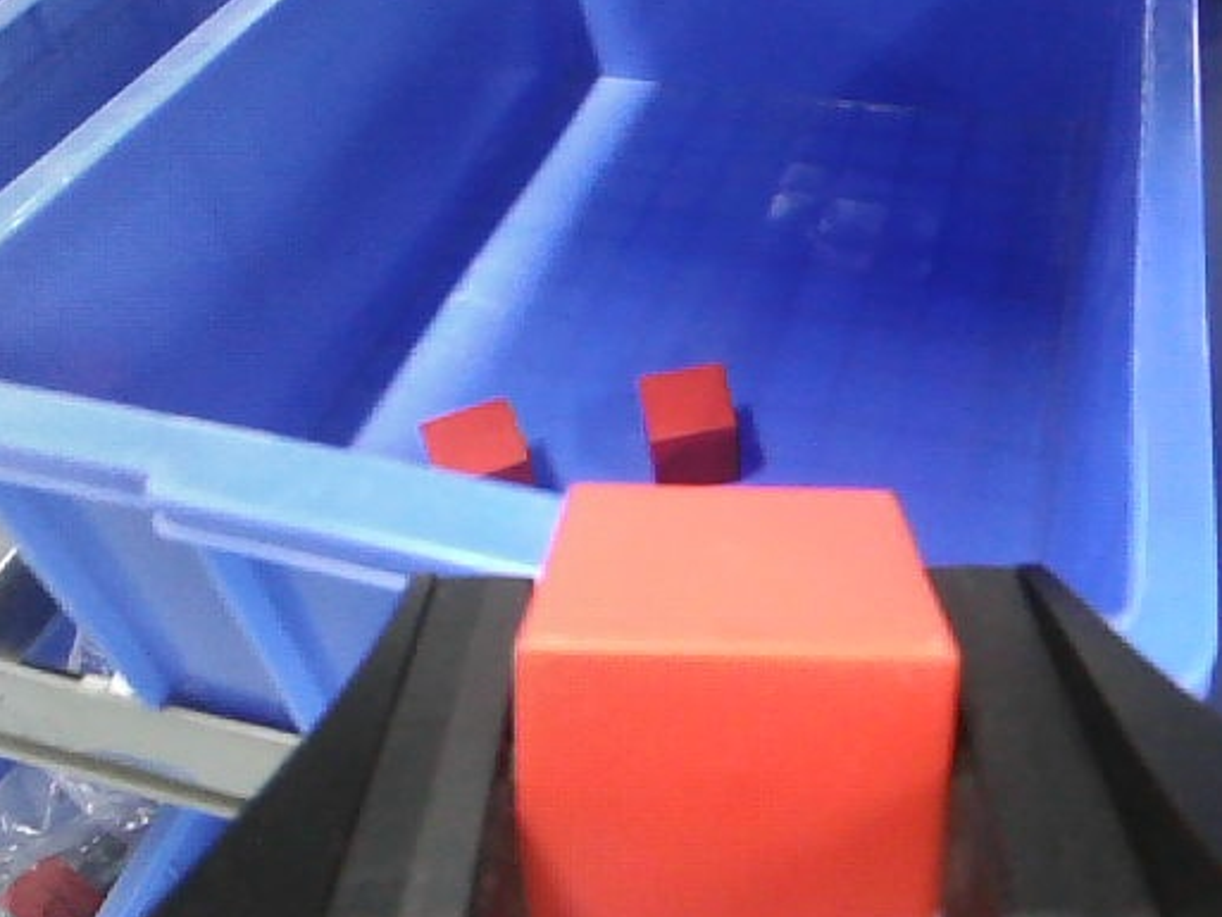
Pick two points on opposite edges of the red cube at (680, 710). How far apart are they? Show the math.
True span: about 3.2 cm
Opposite edges: (515, 710), (958, 710)
Span in pixels = 958 - 515 = 443 px
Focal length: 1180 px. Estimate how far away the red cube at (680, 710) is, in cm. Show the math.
Distance = focal length * true span / span in pixels = 1180 * 3.2 / 443 = 8.5 cm
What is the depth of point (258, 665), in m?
0.354
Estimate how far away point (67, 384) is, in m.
0.380
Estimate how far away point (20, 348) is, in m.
0.362
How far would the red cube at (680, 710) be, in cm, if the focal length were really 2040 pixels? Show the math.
Distance = focal length * true span / span in pixels = 2040 * 3.2 / 443 = 14.7 cm
